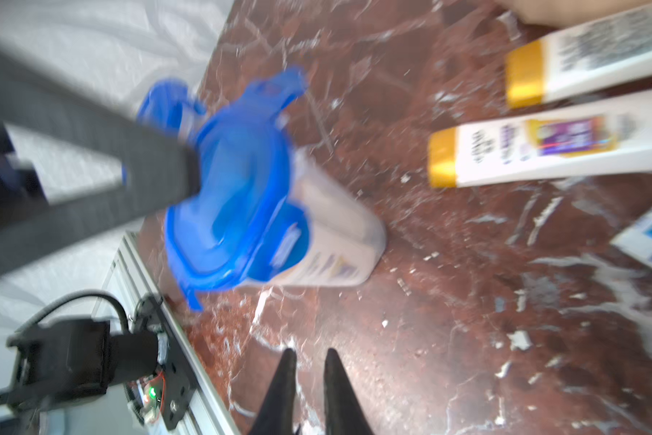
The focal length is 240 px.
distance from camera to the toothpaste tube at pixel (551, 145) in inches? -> 5.6
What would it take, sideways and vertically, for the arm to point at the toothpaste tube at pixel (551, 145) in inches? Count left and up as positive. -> (-5.5, 2.4)
